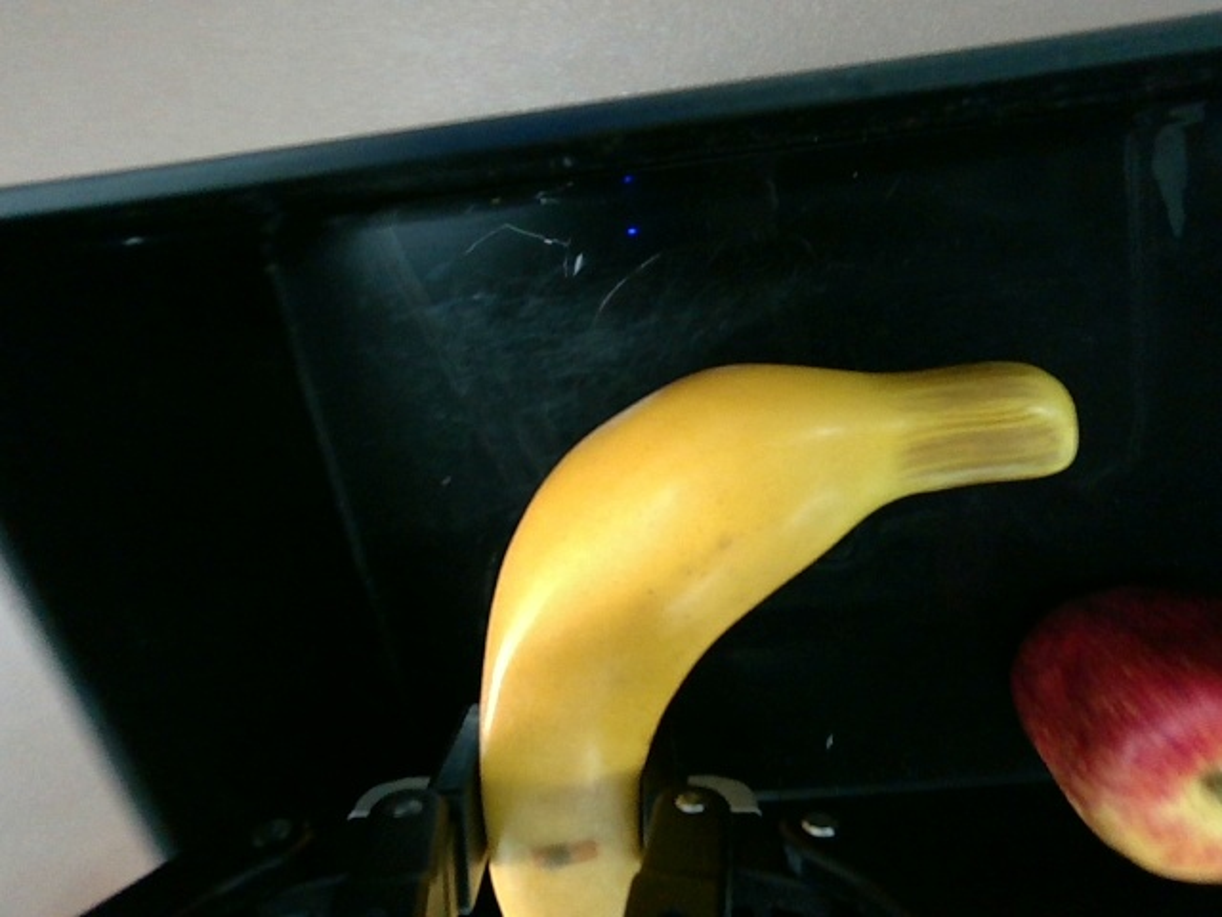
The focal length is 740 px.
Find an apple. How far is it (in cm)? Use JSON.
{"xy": [1127, 747], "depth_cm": 18.4}
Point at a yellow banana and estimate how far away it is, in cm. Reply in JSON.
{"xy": [726, 518], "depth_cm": 10.8}
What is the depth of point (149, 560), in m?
0.15
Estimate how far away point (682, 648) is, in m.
0.12
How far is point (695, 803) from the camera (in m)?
0.12
